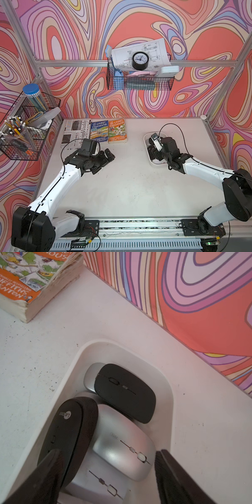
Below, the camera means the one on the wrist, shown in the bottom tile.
- i need the depth for the flat black mouse located at (124, 392)
(Unit: mm)
- about 209 mm
- What's the along-axis gap between the gripper tips and the silver mouse located at (122, 448)? (Unit: mm)
- about 64 mm
- What's the sideways correction so the jaws line up with the flat black mouse located at (124, 392)? (Unit: mm)
- right 17 mm
- How far apart sideways are the gripper tips and the silver mouse located at (122, 448), and in what direction? (Unit: mm)
- right 12 mm
